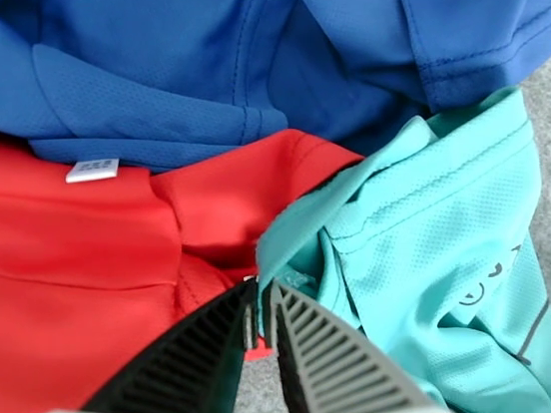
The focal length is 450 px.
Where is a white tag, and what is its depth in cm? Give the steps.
Location: (94, 170)
Endpoints: (67, 173), (117, 167)
Size in pixels = √((117 - 67)² + (173 - 167)²) = 50 px
True size ≈ 1.5 cm
Depth = focal length × true size / size in pixels = 450 × 1.5 / 50 = 13.5 cm
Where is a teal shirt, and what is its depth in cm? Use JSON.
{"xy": [413, 246], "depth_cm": 15.0}
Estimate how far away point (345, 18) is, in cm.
16.6
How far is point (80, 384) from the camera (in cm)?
13.0
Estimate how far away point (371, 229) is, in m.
0.146
